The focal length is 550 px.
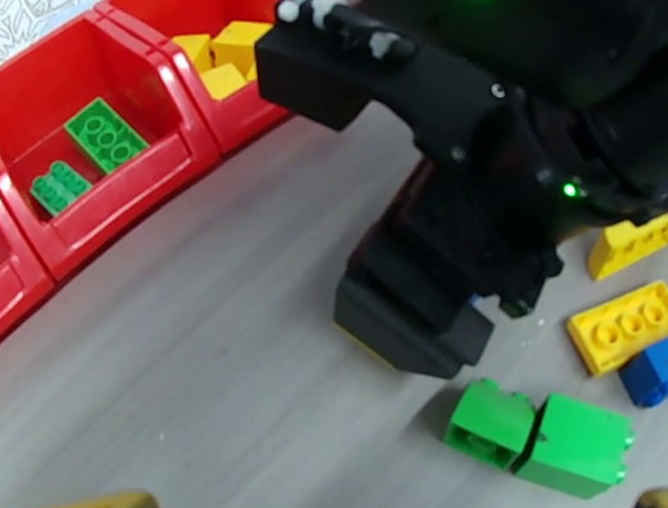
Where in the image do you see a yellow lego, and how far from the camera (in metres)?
(626, 328), 0.241 metres

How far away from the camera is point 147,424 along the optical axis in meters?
0.243

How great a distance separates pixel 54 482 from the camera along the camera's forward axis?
22.5 centimetres

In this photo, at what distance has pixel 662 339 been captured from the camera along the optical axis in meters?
0.235

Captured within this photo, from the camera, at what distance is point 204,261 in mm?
298

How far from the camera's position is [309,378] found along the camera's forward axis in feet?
0.831

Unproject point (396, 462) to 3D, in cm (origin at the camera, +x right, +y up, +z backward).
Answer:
(2.6, -9.2, -22.6)

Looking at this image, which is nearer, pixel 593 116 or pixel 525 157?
pixel 593 116

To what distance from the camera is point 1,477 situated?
0.226 m

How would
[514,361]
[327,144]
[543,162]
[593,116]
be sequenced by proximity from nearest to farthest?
[593,116], [543,162], [514,361], [327,144]

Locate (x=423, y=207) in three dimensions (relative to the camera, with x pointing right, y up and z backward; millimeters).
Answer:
(30, 16, -181)

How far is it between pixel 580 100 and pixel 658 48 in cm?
2.7

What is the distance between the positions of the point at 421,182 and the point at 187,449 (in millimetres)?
161

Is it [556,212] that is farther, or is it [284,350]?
[284,350]

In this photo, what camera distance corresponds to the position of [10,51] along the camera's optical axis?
0.466 metres

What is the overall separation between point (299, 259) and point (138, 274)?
9.4cm

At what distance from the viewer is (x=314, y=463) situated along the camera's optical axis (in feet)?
0.749

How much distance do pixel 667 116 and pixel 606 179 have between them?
0.103 ft
